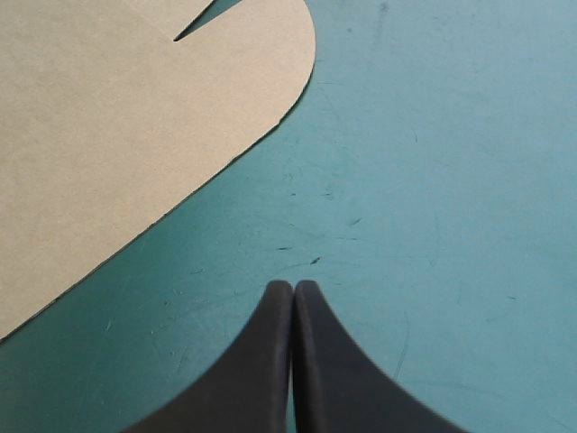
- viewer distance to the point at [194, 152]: 26.7 centimetres.
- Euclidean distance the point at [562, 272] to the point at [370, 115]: 13.8 centimetres.
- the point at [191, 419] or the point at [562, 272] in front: The point at [191, 419].
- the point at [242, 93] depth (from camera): 29.1 centimetres.
